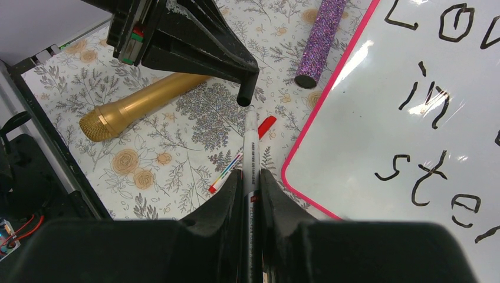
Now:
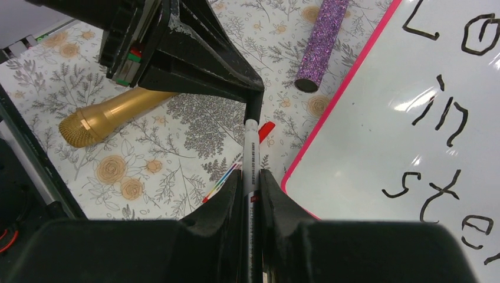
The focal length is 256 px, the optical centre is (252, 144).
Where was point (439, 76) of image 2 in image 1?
[420, 63]
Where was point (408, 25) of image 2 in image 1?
[390, 17]
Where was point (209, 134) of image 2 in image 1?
[215, 128]
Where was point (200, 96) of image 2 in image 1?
[207, 93]
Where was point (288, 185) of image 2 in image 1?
[287, 173]
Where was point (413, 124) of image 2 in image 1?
[399, 109]
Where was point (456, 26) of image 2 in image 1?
[432, 16]
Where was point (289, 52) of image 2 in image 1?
[289, 52]
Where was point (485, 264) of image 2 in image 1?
[476, 242]
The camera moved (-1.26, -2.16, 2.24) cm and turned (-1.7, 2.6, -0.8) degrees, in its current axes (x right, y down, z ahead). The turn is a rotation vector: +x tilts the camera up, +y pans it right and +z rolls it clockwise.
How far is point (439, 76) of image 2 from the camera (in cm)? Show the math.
Match in image 1: (420, 63)
Lens distortion: small
Corrected for the turn = (420, 63) rotated by (1.7, -2.6, 0.8) degrees = (406, 59)
Disparity in x = 406 - 439 = -33 px
Pixels from centre = 406 - 252 = 154 px
Depth = (focal length * move right - pixels from centre * move ahead) / disparity = (256 * (-1.26) - 154 * 2.24) / (-33) = (-322.56 - 344.96) / (-33) = -667.52 / (-33) = 20.2 cm
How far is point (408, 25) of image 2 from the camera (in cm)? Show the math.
Match in image 1: (390, 17)
Lens distortion: small
Corrected for the turn = (390, 17) rotated by (1.7, -2.6, 0.8) degrees = (379, 12)
Disparity in x = 379 - 408 = -29 px
Pixels from centre = 379 - 252 = 127 px
Depth = (focal length * move right - pixels from centre * move ahead) / disparity = (256 * (-1.26) - 127 * 2.24) / (-29) = (-322.56 - 284.48) / (-29) = -607.04 / (-29) = 20.9 cm
